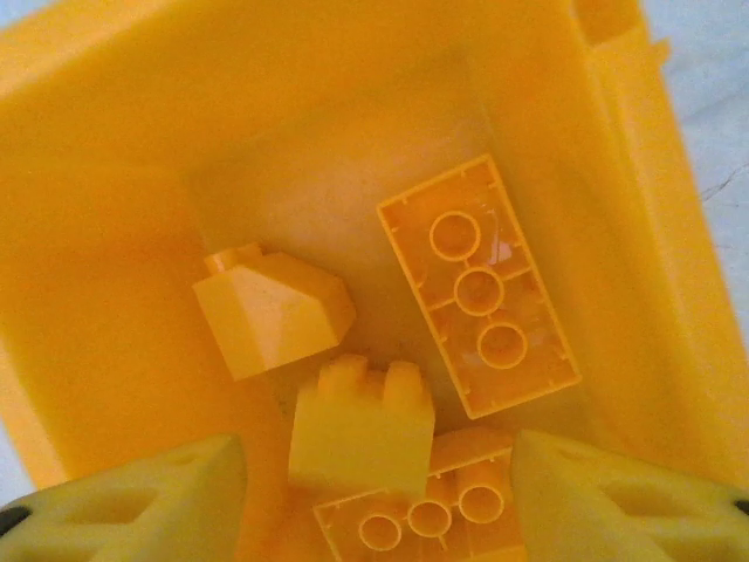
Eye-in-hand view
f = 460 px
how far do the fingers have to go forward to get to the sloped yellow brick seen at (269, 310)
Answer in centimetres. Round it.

3

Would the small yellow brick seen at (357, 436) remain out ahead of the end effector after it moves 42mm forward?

no

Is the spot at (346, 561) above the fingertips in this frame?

no

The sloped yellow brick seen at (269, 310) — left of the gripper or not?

yes

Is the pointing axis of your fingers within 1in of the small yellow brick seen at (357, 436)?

yes

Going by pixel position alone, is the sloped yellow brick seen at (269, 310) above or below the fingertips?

above

